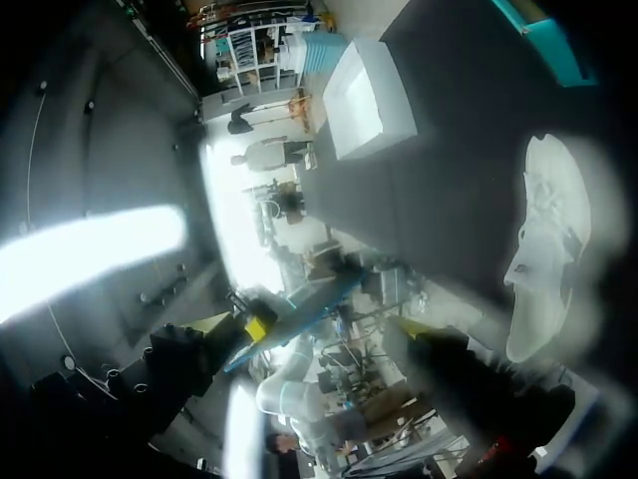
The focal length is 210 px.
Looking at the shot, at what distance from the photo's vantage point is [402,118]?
1.304 feet

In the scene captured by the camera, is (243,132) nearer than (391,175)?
No

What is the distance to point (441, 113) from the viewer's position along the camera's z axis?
0.310m

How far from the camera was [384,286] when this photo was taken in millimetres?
1966

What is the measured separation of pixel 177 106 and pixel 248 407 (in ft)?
20.736

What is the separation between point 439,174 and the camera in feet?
1.272

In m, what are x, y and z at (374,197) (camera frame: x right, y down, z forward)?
(0.235, -0.171, 0.761)

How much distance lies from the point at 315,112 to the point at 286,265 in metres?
3.451

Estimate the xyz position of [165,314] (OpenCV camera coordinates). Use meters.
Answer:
(-2.096, 1.038, 2.357)

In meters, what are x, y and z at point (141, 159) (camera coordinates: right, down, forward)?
(-2.789, -1.355, 2.381)

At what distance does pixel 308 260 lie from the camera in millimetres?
4536

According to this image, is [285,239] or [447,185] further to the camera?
[285,239]

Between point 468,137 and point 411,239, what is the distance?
14.09 inches

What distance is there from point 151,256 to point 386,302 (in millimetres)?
3434

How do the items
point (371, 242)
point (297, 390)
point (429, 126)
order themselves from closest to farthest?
point (429, 126), point (297, 390), point (371, 242)

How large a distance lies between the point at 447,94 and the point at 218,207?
4.744 meters

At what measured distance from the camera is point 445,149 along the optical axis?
0.343 m

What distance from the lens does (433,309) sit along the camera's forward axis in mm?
1634

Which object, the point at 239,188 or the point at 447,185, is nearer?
the point at 447,185

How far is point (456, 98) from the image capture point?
0.253 m

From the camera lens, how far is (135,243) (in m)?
2.293

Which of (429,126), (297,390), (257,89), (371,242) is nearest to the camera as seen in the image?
(429,126)

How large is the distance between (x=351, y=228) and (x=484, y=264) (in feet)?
2.773
